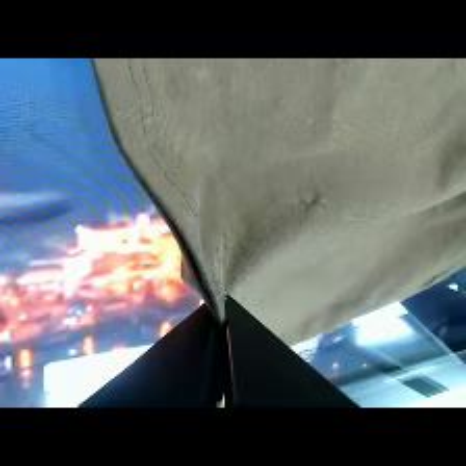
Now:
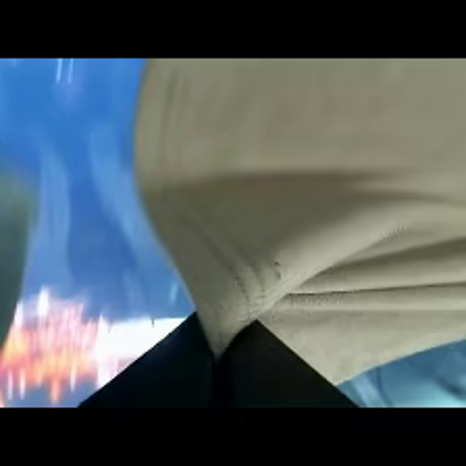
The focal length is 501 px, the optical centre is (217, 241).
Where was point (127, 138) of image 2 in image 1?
out of view
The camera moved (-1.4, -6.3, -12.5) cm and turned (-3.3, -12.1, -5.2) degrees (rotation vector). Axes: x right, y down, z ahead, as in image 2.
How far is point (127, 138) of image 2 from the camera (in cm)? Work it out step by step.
Match in image 1: out of view, so can't triangulate
Estimated depth ≈ 24.3 cm
